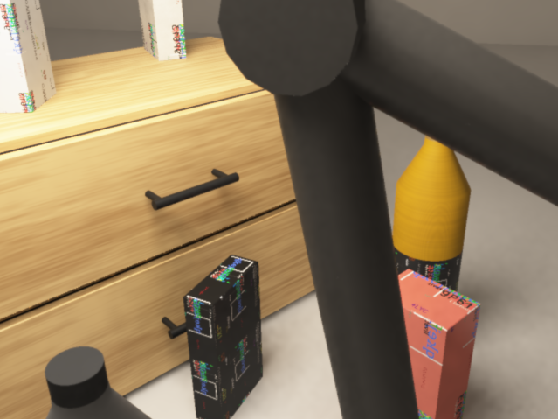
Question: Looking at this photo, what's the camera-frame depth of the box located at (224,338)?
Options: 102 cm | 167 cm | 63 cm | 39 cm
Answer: 63 cm

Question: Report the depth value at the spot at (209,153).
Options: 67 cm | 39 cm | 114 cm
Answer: 67 cm

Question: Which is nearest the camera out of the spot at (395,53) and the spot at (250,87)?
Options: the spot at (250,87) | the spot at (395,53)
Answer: the spot at (395,53)

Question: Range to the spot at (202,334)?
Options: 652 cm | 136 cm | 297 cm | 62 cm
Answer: 62 cm

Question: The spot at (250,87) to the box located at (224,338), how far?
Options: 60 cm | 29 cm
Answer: 29 cm

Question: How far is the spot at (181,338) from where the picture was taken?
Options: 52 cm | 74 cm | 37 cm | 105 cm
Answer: 74 cm

